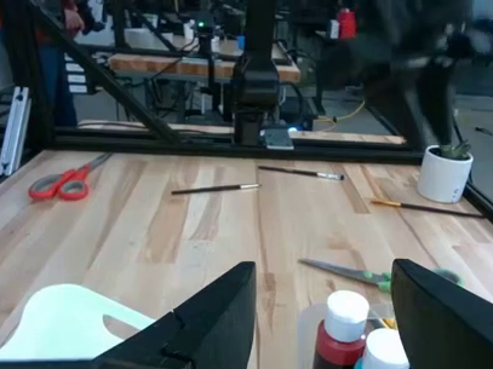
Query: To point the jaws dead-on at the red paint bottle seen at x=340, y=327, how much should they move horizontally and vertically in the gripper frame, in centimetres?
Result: right 1.7 cm, down 9.4 cm
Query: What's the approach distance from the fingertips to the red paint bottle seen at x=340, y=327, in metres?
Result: 0.107 m
